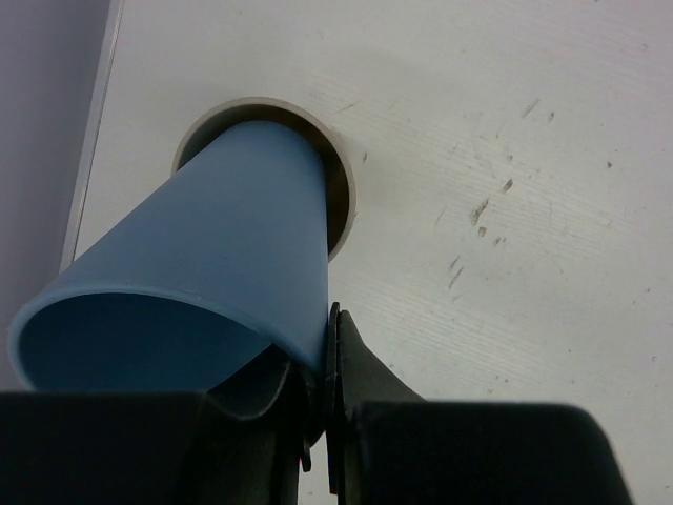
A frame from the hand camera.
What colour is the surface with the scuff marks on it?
The scuffed surface is white.
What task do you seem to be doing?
Stacking or unstacking cups
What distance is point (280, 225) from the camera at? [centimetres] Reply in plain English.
From the viewpoint of this photo, point (280, 225) is 12.5 cm away.
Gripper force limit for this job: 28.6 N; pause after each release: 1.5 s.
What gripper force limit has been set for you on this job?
28.6 N
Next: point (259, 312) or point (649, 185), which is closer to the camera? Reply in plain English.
In this photo, of point (259, 312) and point (649, 185), the one closer to the camera is point (259, 312).
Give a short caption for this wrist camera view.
Gripper holding one cup over another
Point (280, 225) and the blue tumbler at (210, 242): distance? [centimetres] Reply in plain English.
Between point (280, 225) and the blue tumbler at (210, 242), the distance is 2.6 cm.
